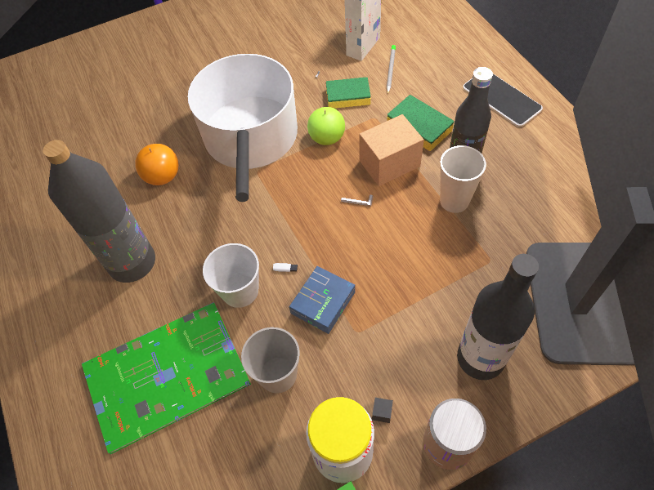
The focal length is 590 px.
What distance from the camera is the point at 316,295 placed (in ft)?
3.217

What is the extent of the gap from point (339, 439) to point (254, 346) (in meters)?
0.217

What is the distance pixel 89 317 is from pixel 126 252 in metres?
0.141

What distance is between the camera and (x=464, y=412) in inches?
31.03

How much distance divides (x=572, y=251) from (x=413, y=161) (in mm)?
326

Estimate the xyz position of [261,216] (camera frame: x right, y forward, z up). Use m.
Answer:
(-0.123, 1.104, 0.054)

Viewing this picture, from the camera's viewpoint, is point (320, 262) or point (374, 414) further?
point (320, 262)

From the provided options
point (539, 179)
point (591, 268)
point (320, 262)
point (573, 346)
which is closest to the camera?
point (591, 268)

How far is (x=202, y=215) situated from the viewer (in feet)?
3.649

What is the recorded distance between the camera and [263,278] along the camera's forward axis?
3.397ft

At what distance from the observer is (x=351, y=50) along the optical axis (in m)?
1.294

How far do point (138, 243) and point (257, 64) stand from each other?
444mm

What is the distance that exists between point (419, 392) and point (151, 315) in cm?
46.6

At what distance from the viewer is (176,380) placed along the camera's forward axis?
3.077ft

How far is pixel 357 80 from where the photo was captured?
123.7 centimetres

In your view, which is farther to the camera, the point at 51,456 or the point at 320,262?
the point at 320,262

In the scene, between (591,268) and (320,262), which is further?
(320,262)

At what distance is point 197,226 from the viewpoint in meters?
1.099

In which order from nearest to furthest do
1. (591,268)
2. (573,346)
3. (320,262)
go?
(591,268) → (573,346) → (320,262)

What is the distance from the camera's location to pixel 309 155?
1173 mm

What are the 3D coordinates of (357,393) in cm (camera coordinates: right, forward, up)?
(4.8, 92.1, -23.1)

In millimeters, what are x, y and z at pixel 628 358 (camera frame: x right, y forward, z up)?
(467, 916, -177)

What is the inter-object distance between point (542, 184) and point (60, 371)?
90.9cm
